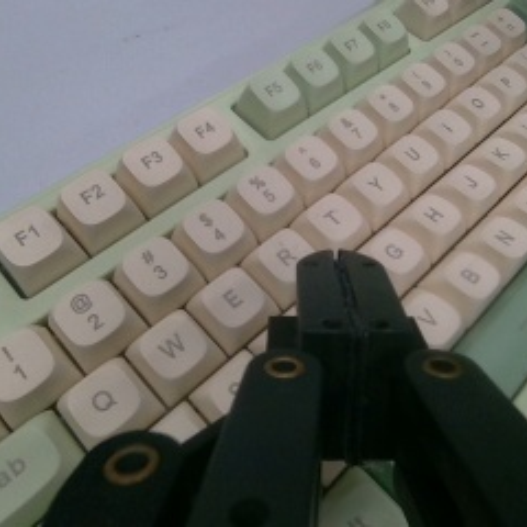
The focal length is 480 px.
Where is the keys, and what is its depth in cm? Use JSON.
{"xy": [205, 236], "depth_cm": 12.7}
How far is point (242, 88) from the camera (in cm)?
16.6
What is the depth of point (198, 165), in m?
0.141
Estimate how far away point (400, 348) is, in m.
0.075
